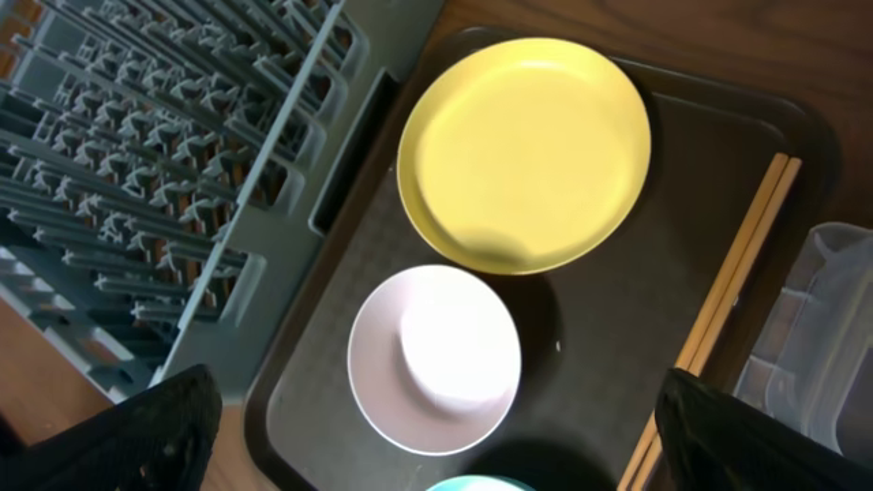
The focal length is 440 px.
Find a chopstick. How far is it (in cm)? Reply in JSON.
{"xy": [768, 199], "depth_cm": 27.5}
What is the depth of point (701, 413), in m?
0.072
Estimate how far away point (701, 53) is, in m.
0.313
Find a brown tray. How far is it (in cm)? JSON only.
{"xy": [610, 307], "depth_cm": 29.7}
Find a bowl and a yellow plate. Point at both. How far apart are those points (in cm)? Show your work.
Bowl: pixel (434, 349), depth ≈ 33.0 cm
Yellow plate: pixel (525, 142), depth ≈ 34.3 cm
Gap across the image ≈ 17.2 cm
Depth gap = 34.3 - 33.0 = 1.3 cm
Distance = √(gap across the image² + depth gap²) = √(17.2² + 1.3²) = 17.2 cm
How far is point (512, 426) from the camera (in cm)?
30.2
